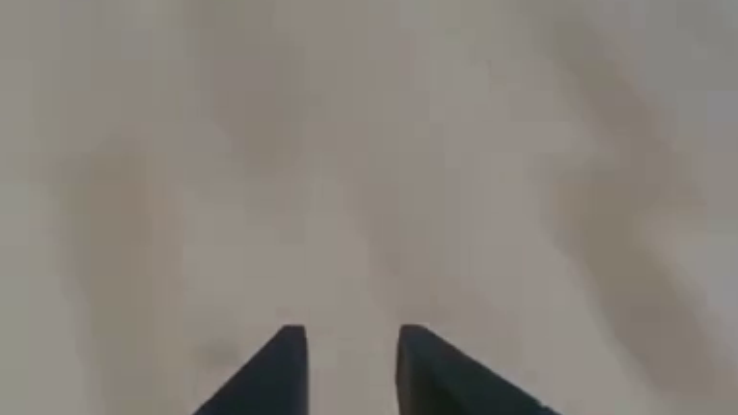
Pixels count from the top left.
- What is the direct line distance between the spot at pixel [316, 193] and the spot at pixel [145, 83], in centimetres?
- Close to 11 cm.
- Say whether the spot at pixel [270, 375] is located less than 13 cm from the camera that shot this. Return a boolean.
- True
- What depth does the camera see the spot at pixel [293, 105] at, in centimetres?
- Roughly 35 cm from the viewpoint.
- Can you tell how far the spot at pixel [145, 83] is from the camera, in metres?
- 0.34 m.
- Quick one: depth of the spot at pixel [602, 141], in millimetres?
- Looks like 372 mm.
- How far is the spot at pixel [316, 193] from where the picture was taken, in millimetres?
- Maybe 326 mm.
